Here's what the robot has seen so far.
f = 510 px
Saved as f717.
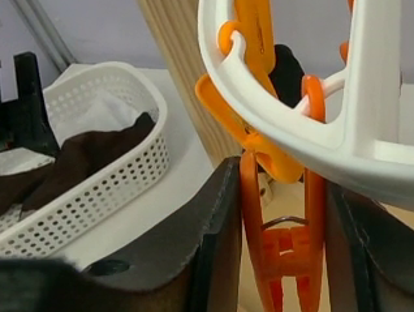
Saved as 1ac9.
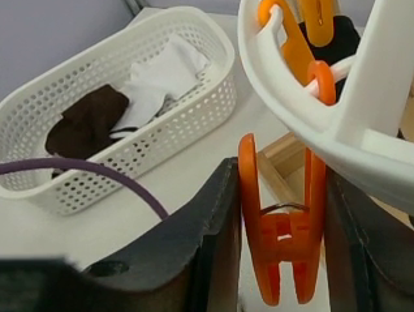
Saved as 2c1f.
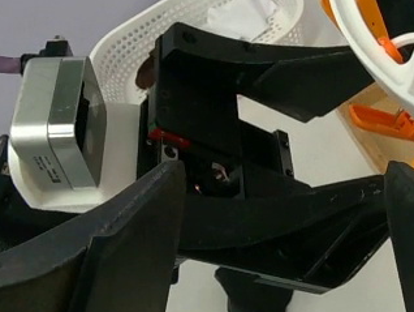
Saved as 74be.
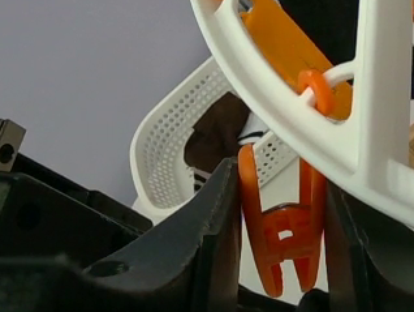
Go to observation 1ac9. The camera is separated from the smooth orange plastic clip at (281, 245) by 136 mm.
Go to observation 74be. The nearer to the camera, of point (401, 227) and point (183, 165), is point (401, 227).
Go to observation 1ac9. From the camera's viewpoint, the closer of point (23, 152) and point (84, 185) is point (84, 185).
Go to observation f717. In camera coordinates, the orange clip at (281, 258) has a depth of 137 mm.
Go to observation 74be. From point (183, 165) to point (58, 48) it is 265 mm.
